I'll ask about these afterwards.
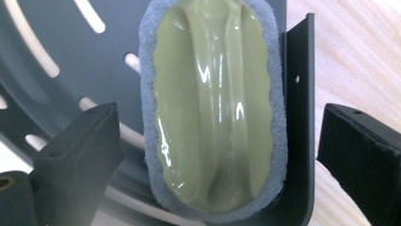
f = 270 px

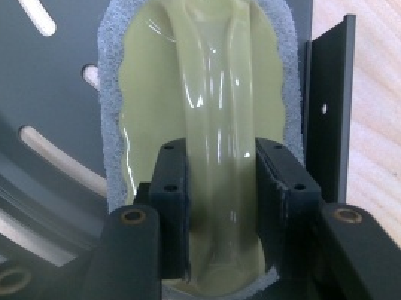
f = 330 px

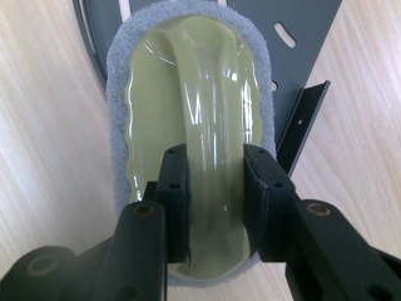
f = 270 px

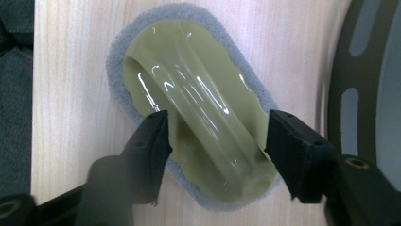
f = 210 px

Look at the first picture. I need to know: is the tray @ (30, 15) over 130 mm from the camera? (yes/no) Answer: yes
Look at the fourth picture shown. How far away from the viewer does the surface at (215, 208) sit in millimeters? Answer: 150 mm
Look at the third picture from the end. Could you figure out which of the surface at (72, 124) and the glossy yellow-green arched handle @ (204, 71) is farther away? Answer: the surface at (72, 124)
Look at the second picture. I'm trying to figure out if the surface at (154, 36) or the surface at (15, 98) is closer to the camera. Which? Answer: the surface at (154, 36)
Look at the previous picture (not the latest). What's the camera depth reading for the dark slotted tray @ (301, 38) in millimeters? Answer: 240 mm
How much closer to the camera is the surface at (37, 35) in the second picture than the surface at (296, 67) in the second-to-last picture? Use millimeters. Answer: 98 mm
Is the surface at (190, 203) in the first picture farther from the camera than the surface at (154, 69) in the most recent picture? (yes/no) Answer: yes
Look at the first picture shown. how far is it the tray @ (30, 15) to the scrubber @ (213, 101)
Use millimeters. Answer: 134 mm
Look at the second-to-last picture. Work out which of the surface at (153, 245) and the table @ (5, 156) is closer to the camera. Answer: the surface at (153, 245)
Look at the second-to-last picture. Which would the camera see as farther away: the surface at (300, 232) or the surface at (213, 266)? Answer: the surface at (213, 266)
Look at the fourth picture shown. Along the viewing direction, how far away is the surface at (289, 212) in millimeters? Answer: 159 mm
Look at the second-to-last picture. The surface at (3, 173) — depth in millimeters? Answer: 213 mm
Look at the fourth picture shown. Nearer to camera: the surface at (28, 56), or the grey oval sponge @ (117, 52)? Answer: the grey oval sponge @ (117, 52)
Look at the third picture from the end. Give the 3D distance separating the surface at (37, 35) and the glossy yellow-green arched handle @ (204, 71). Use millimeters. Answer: 97 mm
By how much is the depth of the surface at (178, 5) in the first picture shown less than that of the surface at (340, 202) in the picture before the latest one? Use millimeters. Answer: 132 mm
